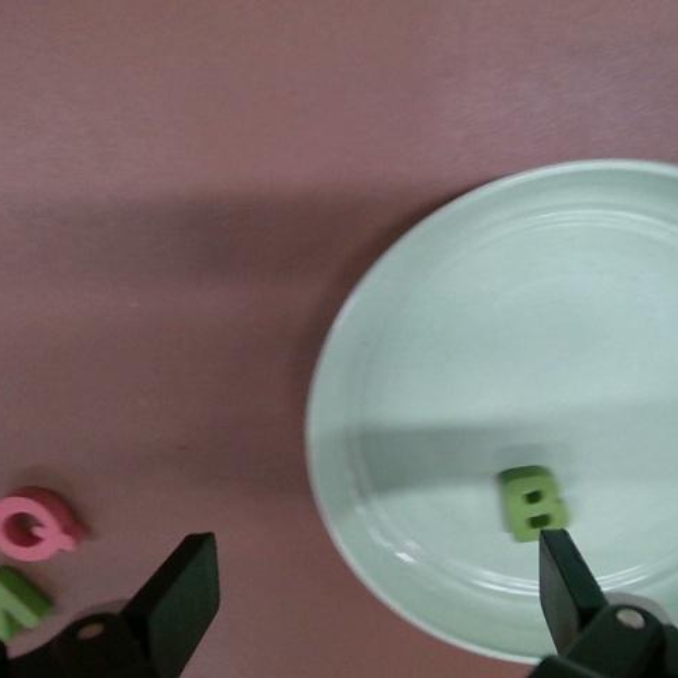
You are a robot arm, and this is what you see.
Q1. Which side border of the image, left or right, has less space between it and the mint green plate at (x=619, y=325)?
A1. right

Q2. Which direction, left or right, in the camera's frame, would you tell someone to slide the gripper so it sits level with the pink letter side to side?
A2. left

